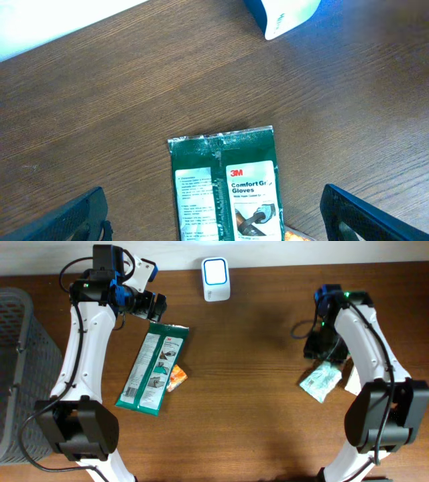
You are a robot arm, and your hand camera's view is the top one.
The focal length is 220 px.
lateral correction for the pack at [227, 184] - Right.
the pack at [227, 184] forward separation from the gripper tips along the gripper's pointing direction - 5.7 in.
